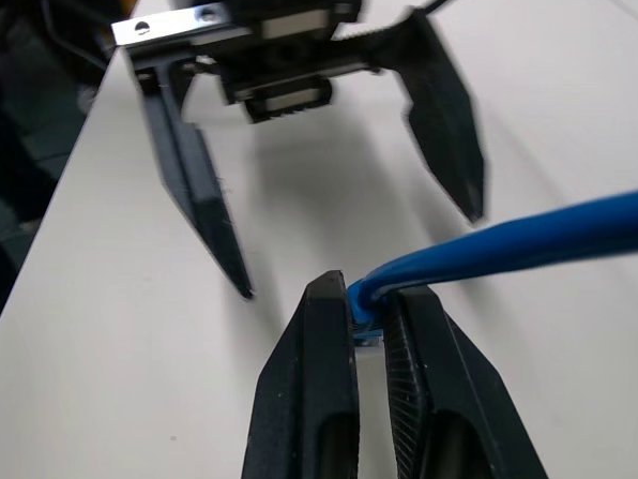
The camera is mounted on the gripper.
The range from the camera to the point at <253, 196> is 22 centimeters.
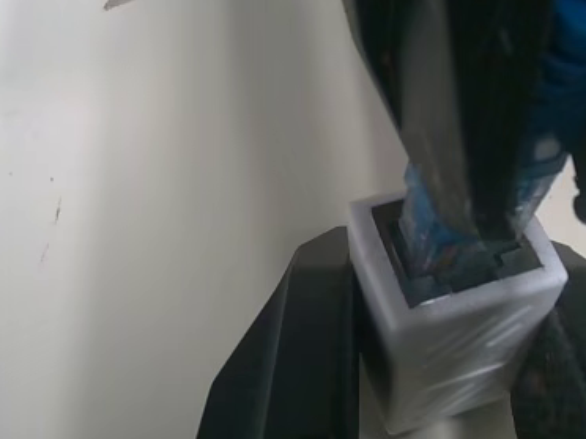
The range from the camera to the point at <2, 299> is 11 centimeters.
